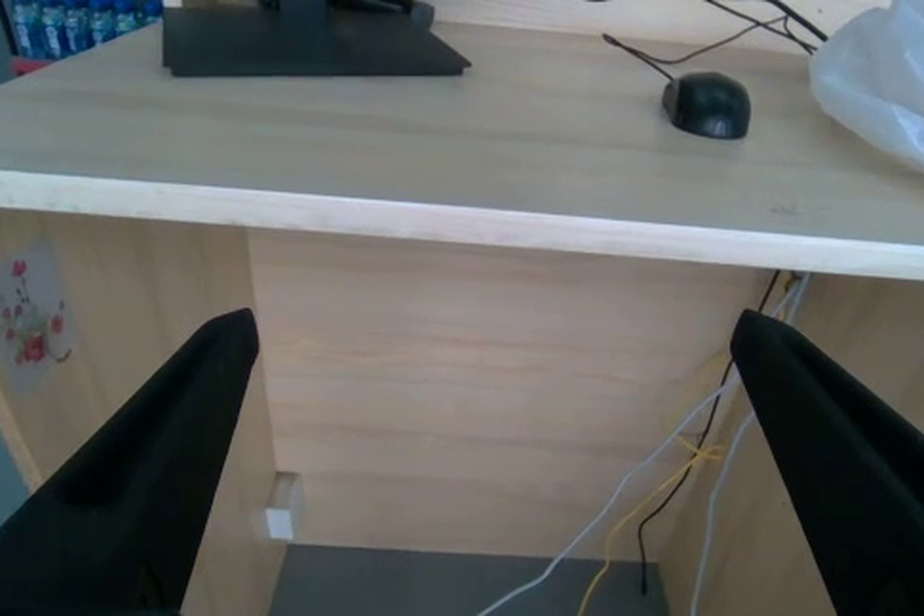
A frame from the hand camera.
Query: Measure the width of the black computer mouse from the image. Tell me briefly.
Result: I'd say 5.3 centimeters.
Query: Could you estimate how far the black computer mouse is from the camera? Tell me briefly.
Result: I'd say 39.3 centimeters.
